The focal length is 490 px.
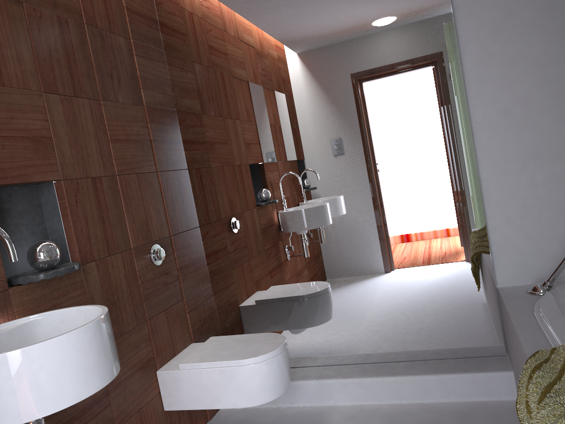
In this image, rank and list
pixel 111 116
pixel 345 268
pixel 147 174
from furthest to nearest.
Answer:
pixel 345 268
pixel 147 174
pixel 111 116

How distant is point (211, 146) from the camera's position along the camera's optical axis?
259 cm

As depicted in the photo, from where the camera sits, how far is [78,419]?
1.67 meters

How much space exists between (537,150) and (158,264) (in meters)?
1.76

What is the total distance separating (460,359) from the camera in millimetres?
2339

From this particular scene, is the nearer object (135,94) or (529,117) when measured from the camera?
(529,117)

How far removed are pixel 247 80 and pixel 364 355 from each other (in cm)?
151

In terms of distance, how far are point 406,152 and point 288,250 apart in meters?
0.76

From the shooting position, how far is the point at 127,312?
6.57 ft

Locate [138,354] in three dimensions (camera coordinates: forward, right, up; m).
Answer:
(2.03, -0.60, -0.59)

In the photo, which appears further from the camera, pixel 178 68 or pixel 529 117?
pixel 178 68

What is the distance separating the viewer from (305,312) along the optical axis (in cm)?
254

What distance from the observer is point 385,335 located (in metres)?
2.43

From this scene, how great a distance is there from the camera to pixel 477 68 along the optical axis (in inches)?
85.8

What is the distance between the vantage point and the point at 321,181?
243 centimetres

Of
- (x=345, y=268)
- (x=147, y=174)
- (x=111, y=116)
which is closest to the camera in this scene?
(x=111, y=116)

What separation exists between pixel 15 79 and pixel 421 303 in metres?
1.94

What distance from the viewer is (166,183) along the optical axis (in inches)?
95.2

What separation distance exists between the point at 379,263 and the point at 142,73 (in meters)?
1.48

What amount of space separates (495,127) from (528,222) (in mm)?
451

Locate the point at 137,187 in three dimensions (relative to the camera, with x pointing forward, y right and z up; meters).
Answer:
(2.19, -0.65, 0.11)

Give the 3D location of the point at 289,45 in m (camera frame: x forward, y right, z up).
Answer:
(2.40, 0.04, 0.81)
